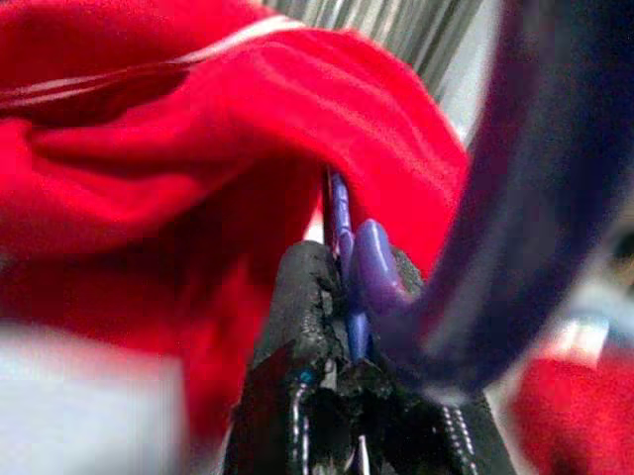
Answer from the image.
(1) point 138,456 vs point 328,163, which is further away
Solution: point 138,456
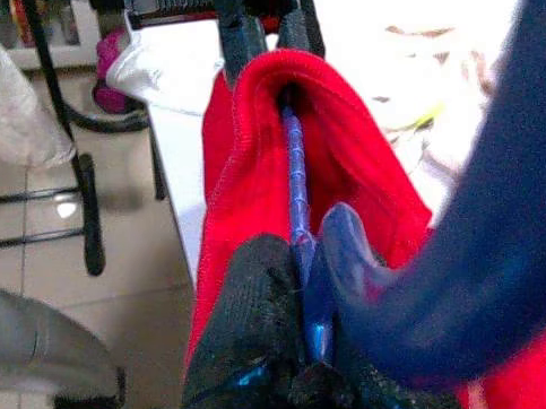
(2) point 293,137 vs point 289,29, which is further away
Solution: point 289,29
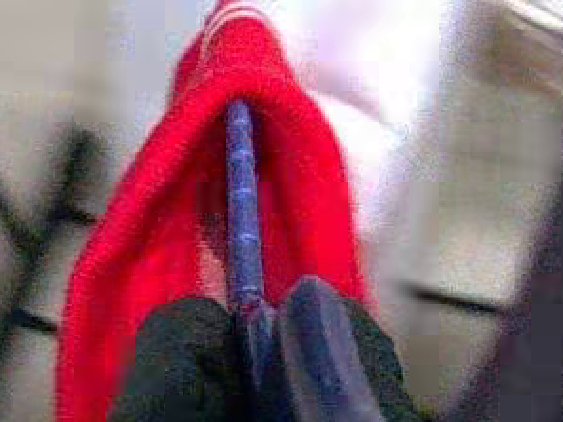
(3) point 19,306 vs point 291,111, which is further away
Solution: point 19,306
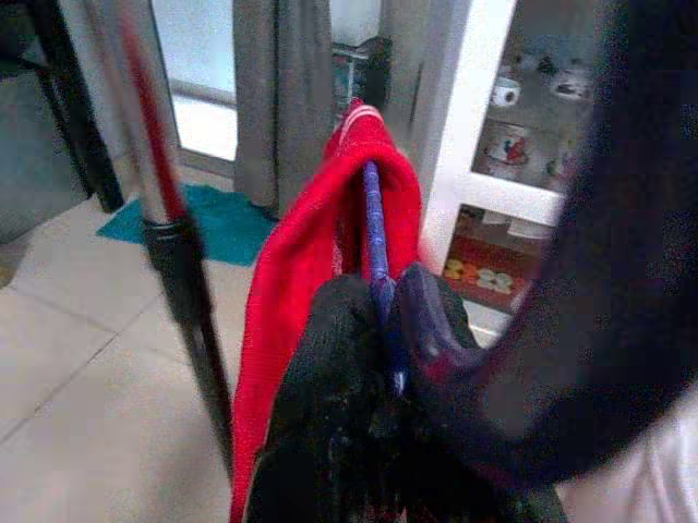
(4) point 651,365 vs point 404,276, which is further away
Solution: point 404,276
